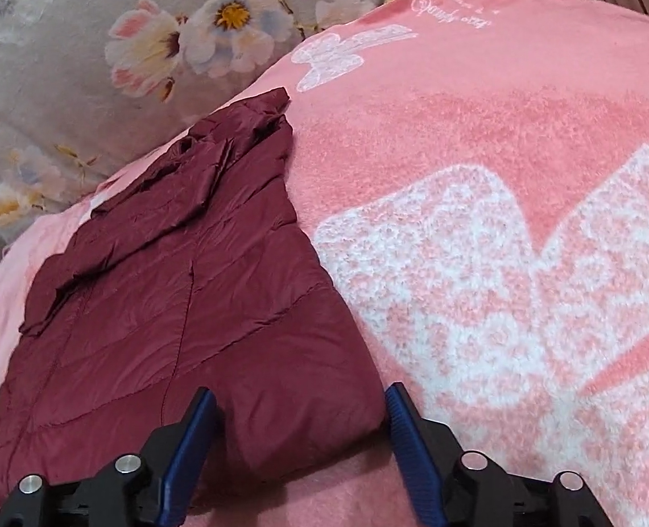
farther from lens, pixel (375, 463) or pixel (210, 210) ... pixel (210, 210)
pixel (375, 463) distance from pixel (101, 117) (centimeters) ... 79.4
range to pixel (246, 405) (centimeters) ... 11.5
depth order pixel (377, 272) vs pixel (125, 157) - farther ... pixel (125, 157)
